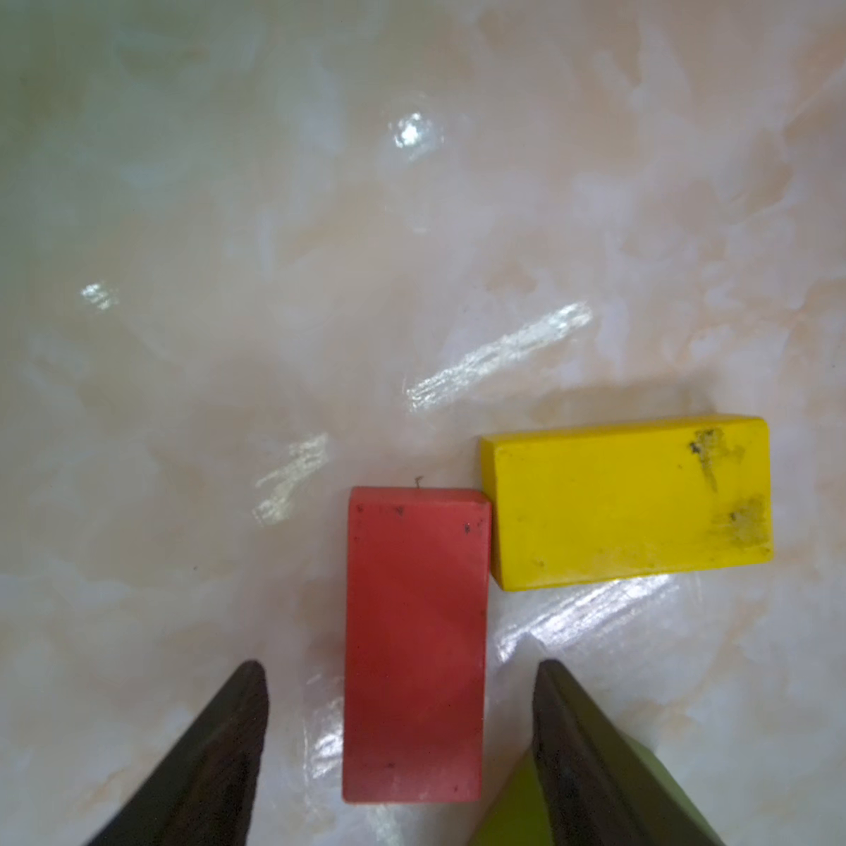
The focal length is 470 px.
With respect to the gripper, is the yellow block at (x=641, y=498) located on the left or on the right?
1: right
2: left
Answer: 1
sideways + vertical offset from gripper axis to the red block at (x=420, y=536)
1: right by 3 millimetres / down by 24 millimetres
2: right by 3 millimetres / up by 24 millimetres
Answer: 2
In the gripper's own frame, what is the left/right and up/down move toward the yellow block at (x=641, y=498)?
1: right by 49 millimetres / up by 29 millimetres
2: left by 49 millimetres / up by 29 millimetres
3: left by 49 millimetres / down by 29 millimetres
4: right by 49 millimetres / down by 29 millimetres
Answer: 1
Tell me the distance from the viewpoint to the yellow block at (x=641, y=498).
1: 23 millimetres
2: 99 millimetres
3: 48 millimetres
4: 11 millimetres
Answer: 2
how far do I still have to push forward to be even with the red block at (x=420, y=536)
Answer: 13 millimetres
